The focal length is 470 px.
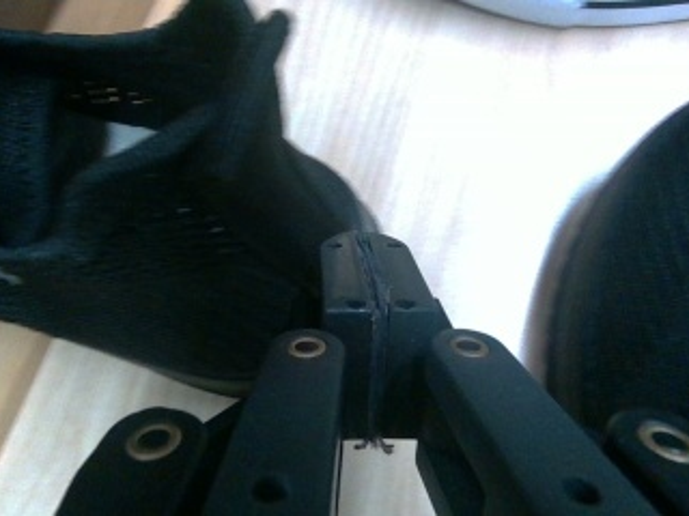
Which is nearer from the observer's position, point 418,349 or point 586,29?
point 418,349

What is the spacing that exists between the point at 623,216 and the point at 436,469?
100mm

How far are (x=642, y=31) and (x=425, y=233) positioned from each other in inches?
4.52

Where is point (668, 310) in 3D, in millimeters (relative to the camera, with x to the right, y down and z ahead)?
(76, 12, 113)

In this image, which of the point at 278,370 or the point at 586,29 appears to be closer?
the point at 278,370

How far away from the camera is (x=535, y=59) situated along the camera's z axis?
0.611 ft

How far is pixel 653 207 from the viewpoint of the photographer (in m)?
0.128

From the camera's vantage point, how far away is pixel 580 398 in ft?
0.434

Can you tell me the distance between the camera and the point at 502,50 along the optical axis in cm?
18.9

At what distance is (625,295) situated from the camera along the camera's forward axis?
4.93 inches

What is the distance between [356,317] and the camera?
80mm

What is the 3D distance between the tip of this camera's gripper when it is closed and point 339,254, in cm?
1.6

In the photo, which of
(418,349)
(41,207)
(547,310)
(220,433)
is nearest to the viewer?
(220,433)

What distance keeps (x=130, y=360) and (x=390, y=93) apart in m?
0.143

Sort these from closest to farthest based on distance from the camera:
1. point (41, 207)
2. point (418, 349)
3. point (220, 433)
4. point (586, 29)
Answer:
point (220, 433), point (418, 349), point (41, 207), point (586, 29)

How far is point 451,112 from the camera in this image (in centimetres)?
18.5

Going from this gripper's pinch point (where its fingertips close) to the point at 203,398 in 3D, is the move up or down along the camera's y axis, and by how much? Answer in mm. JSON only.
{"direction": "down", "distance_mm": 44}

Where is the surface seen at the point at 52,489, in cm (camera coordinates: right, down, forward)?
(-10.8, 8.6, 16.5)

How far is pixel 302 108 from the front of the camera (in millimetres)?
193

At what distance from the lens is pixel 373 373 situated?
83mm

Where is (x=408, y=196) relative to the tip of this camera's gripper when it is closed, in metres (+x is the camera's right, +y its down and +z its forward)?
(0.021, -0.031, 0.064)

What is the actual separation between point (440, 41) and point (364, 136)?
0.169 ft

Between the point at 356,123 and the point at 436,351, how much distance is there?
0.133 metres

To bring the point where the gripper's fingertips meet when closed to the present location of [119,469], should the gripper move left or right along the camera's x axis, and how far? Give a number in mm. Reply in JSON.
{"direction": "left", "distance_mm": 28}

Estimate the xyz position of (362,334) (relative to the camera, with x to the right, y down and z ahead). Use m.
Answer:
(0.003, 0.013, 0.081)

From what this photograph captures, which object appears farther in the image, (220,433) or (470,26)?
(470,26)
